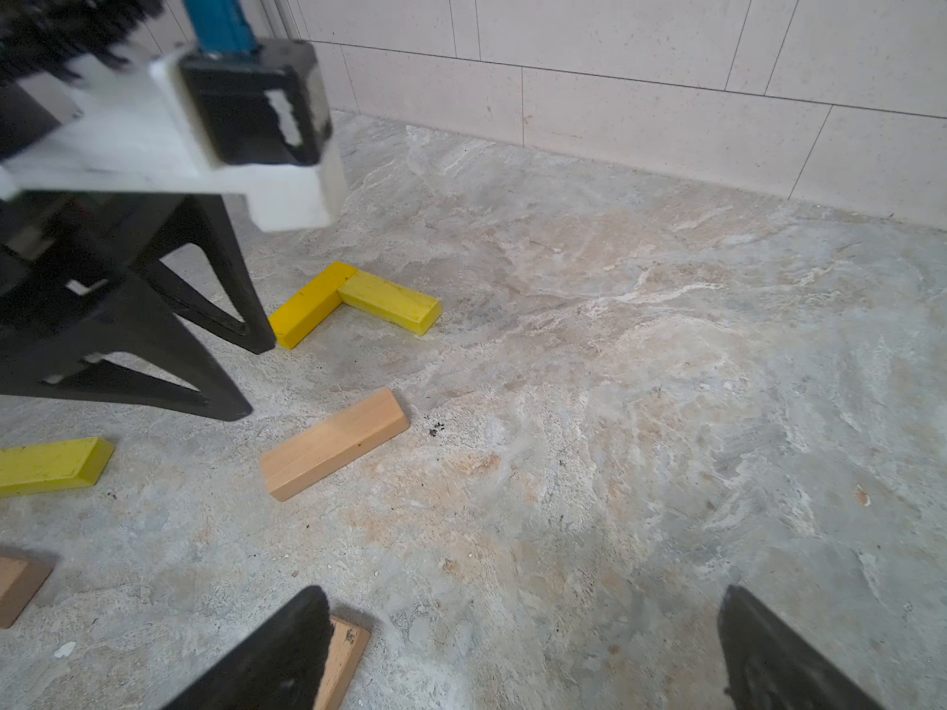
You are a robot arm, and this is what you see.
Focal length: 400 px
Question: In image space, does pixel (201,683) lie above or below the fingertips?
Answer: below

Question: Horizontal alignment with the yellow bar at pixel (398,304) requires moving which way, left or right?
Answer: left

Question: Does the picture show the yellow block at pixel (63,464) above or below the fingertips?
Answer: above

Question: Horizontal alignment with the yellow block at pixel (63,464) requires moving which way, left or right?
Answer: left

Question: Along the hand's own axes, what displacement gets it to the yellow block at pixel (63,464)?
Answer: 11.8 inches to the left; 3.0 inches down; 5.7 inches forward

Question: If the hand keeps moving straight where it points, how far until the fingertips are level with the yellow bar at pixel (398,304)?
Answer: 10.2 inches

